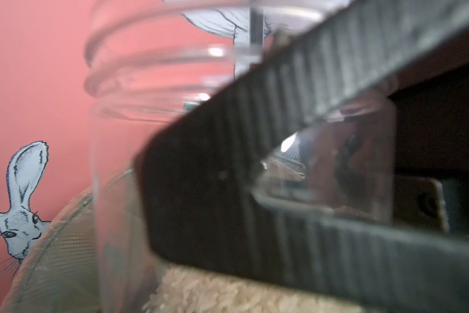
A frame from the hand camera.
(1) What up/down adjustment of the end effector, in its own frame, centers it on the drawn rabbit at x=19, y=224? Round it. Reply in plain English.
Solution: You'd move 16 centimeters down.
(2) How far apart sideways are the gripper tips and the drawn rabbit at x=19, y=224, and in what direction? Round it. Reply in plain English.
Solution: 37 centimeters left.
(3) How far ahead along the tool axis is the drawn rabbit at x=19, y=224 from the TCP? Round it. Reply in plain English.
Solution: Around 20 centimeters to go.
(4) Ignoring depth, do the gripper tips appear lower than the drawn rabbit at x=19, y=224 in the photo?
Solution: Yes.
